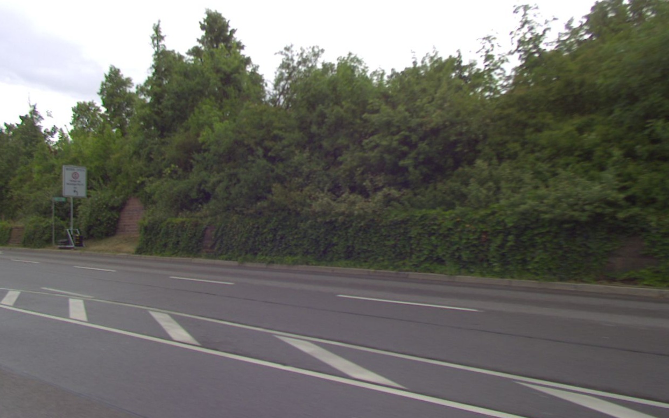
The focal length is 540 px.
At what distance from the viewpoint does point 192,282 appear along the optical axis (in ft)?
45.0

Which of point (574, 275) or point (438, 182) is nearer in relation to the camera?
point (574, 275)

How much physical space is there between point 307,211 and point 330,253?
1.61m

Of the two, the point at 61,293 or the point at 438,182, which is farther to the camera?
the point at 438,182

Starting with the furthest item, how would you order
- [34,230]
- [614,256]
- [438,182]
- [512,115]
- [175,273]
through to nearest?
[34,230], [175,273], [438,182], [512,115], [614,256]

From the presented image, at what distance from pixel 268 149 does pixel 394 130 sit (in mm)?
5221

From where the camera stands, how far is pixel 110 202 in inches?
1136

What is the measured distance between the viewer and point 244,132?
2100 cm

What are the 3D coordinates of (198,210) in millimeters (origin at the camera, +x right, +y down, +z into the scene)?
(-5660, 50, 21882)

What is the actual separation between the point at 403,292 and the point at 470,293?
1.31m

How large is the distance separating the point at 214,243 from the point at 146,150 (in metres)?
11.9

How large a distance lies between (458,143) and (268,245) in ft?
22.2

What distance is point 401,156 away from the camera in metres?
15.5

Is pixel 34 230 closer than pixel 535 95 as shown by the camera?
No

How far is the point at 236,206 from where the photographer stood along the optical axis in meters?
19.8

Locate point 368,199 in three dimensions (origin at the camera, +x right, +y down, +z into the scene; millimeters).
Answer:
(1000, -287, 16589)

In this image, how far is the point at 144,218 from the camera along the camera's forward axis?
22333 mm

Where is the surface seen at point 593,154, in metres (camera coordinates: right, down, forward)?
(5.71, -1.17, 12.49)

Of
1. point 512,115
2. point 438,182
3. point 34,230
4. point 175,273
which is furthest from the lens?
point 34,230

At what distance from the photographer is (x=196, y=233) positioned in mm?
20373

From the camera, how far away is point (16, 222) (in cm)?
3484

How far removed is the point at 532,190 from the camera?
1248cm

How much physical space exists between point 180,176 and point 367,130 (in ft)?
40.6
